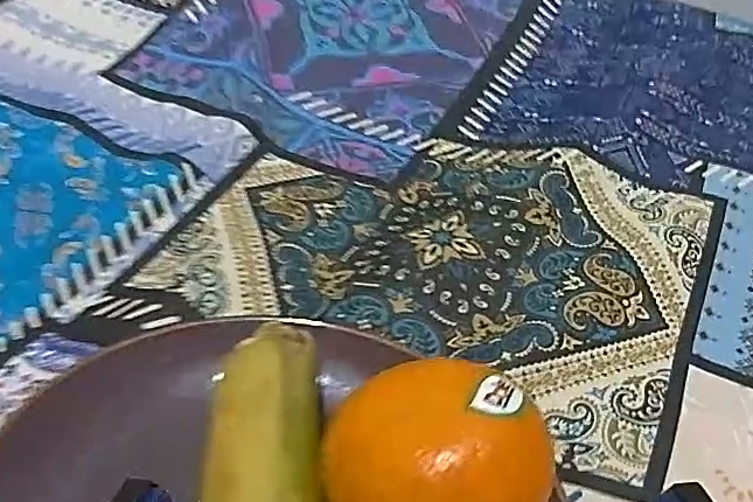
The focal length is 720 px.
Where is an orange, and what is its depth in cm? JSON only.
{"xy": [434, 468], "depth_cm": 18.4}
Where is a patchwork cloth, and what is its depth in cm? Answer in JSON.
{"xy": [487, 228], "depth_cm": 32.6}
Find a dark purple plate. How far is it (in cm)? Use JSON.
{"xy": [78, 460], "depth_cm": 21.8}
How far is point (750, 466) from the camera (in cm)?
24.6
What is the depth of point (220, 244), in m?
0.315
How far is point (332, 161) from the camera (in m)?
0.376
